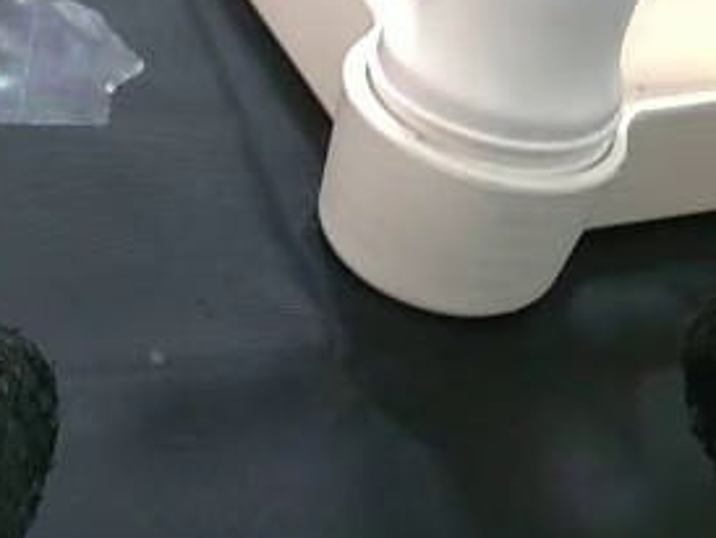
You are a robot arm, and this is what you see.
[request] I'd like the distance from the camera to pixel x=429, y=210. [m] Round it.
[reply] Looks like 0.19 m.
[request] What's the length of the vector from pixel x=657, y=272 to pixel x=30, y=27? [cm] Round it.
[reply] My estimate is 16 cm.
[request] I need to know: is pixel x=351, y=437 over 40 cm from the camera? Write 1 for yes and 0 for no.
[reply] 0
